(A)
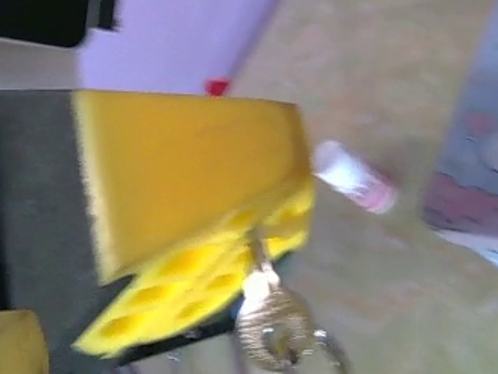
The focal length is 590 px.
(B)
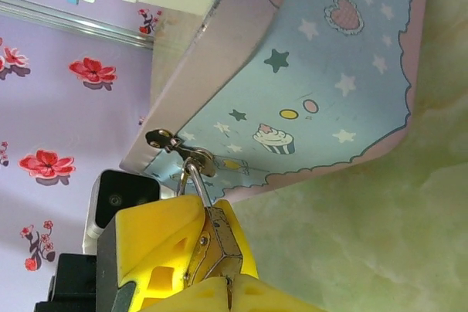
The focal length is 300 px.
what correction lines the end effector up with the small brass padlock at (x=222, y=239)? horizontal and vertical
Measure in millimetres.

Left 2 millimetres and up 9 millimetres

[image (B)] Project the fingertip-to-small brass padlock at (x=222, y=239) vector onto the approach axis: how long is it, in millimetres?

15 millimetres

